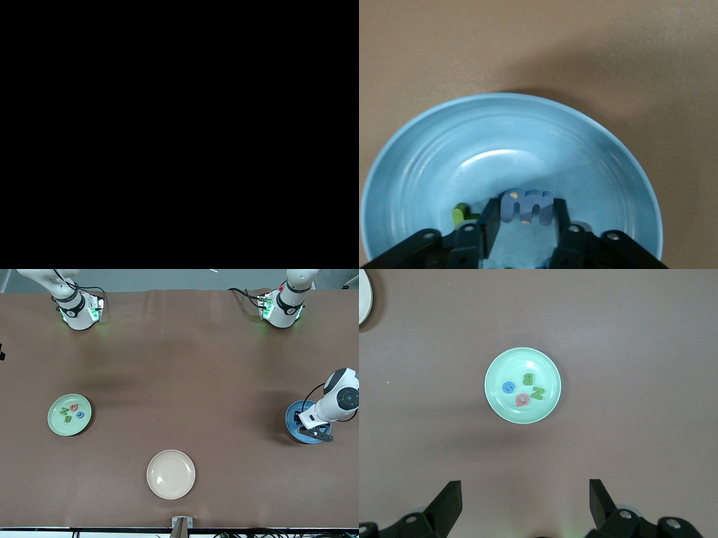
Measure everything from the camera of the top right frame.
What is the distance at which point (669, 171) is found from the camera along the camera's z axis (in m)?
0.153

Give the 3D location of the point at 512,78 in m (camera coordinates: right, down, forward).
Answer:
(-0.018, -0.039, 0.147)

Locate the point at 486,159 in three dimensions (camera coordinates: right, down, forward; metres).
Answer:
(-0.039, 0.017, 0.156)

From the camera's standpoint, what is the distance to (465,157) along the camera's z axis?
0.156m

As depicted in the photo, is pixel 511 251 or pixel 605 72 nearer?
pixel 605 72

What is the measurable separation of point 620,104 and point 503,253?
0.470ft

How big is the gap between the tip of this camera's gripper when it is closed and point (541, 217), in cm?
1.9

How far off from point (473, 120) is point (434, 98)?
0.036 metres

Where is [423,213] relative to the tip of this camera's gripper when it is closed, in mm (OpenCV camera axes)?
(-79, -4, 1)

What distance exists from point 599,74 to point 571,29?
0.110 feet

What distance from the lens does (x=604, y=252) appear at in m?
0.104

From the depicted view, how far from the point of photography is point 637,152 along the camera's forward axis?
0.152m

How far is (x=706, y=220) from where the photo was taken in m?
0.159

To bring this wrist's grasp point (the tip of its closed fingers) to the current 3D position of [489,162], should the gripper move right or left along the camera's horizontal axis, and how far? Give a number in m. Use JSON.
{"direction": "left", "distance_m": 0.026}

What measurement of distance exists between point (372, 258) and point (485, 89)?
0.143 meters

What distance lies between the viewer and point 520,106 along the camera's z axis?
13.1cm

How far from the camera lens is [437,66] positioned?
0.489 ft

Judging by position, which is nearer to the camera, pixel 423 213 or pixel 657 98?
pixel 657 98

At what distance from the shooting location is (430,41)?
146mm

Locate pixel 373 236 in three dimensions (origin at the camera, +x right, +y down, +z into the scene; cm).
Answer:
(-11.7, 7.0, 15.2)

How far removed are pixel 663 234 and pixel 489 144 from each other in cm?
14.7

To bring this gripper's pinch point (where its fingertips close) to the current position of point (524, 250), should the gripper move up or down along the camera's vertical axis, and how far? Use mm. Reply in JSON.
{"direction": "down", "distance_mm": 26}

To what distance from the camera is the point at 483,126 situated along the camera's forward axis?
0.146 m

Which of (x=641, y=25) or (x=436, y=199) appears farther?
(x=436, y=199)

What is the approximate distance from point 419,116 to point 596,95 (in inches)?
4.40
